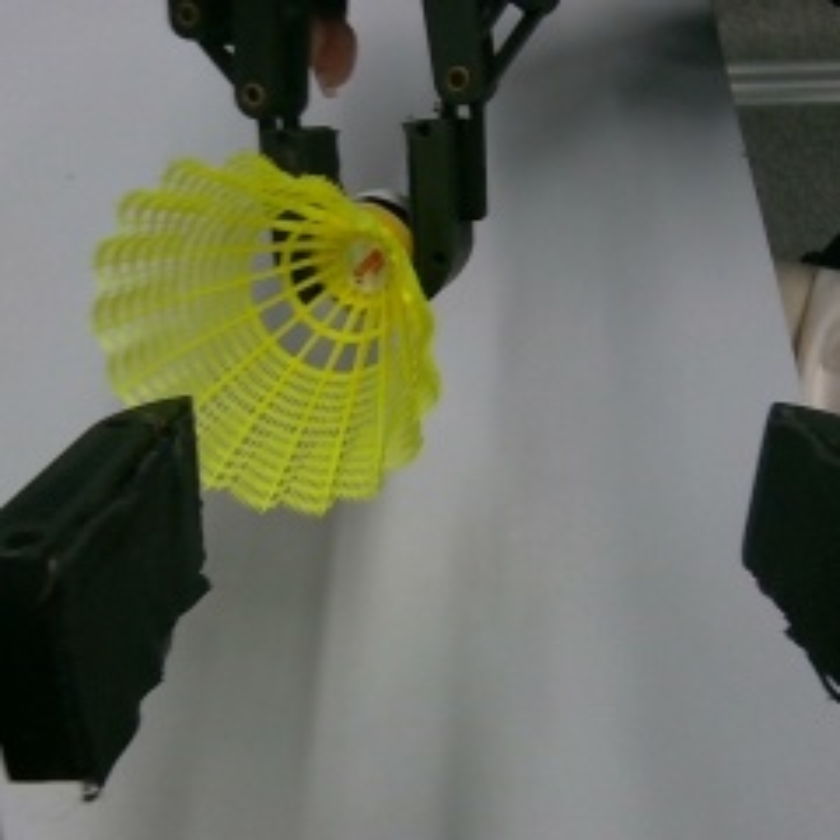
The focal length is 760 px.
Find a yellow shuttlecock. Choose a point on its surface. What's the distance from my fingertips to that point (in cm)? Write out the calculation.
Where the fingertips would meet: at (470, 470), depth: about 11.4 cm
Yellow shuttlecock: at (264, 313), depth: about 15.2 cm
Ahead = object depth - fingertip depth = 15.2 - 11.4 = 3.8 cm
Right of the fingertips: about -3.8 cm
Down from the fingertips: about -2.9 cm
Total distance = sqrt(ahead^2 + right^2 + down^2) = sqrt(3.8^2 + (-3.8)^2 + (-2.9)^2) = 6.1 cm
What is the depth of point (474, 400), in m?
0.28
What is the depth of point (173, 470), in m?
0.09
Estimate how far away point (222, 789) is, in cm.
22.7
